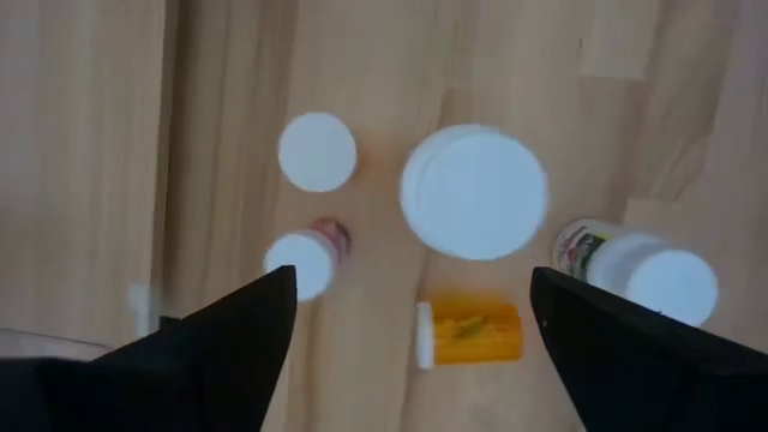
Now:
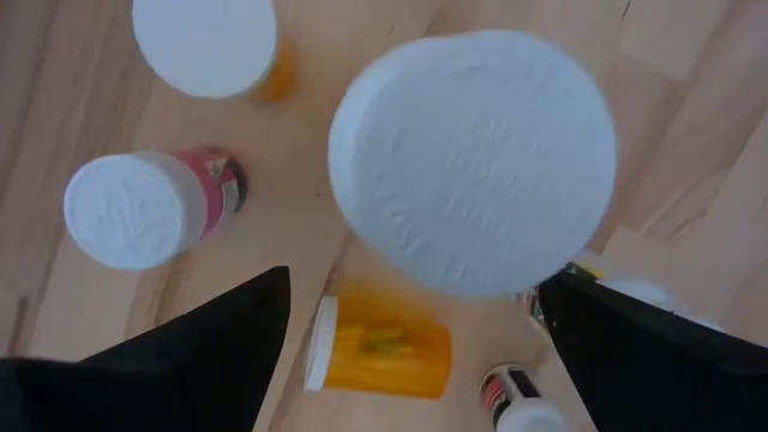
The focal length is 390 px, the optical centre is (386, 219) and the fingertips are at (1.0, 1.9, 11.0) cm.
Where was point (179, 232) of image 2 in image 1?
[328, 272]
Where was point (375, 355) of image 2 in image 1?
[466, 337]
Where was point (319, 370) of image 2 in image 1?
[428, 353]
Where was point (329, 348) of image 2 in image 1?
[431, 338]
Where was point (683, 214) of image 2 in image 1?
[681, 177]
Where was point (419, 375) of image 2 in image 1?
[502, 344]
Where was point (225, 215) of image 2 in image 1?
[343, 259]
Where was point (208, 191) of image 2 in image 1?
[336, 245]
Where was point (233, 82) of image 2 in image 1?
[339, 179]
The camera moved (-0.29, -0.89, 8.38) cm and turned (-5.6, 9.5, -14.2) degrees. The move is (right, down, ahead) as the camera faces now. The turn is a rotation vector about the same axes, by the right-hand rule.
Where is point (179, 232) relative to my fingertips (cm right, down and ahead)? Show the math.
Match in image 1: (328, 272)
Lens distortion: small
Corrected for the turn = (328, 272) rotated by (5.6, -9.5, 14.2) degrees = (254, 211)
Parallax in x = 254 - 179 = 75 px
Pixels from centre = 254 - 386 = -132 px
Depth = (focal length * move right - pixels from centre * move ahead) / parallax = (390 * (-0.29) - (-132) * 8.38) / 75 = (-113.1 - (-1106.16)) / 75 = 993.06 / 75 = 13.2 cm
Right of the camera = (x - centre x) * depth / focal length = (179 - 386) * 13.2 / 390 = -7.0 cm
Down from the camera = (y - centre y) * depth / focal length = (232 - 219) * 13.2 / 390 = 0.4 cm
Offset = (right, down, depth) - fingertips = (-7.0, 0.4, 13.2) - (1.0, 1.9, 11.0) = (-8.0, -1.5, 2.2) cm
Between the fingers? no
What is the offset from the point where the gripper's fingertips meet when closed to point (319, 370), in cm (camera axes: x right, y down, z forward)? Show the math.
Match in image 1: (428, 353)
Lens distortion: small
Corrected for the turn = (428, 353) rotated by (5.6, -9.5, 14.2) degrees = (335, 310)
Parallax in y = 310 - 370 = -60 px
Pixels from centre = 310 - 219 = 91 px
Depth = (focal length * move down - pixels from centre * move ahead) / parallax = (390 * (-0.89) - 91 * 8.38) / (-60) = (-347.1 - 762.58) / (-60) = -1109.68 / (-60) = 18.5 cm
Right of the camera = (x - centre x) * depth / focal length = (319 - 386) * 18.5 / 390 = -3.2 cm
Down from the camera = (y - centre y) * depth / focal length = (370 - 219) * 18.5 / 390 = 7.2 cm
Offset = (right, down, depth) - fingertips = (-3.2, 7.2, 18.5) - (1.0, 1.9, 11.0) = (-4.2, 5.3, 7.5) cm
Between the fingers? no
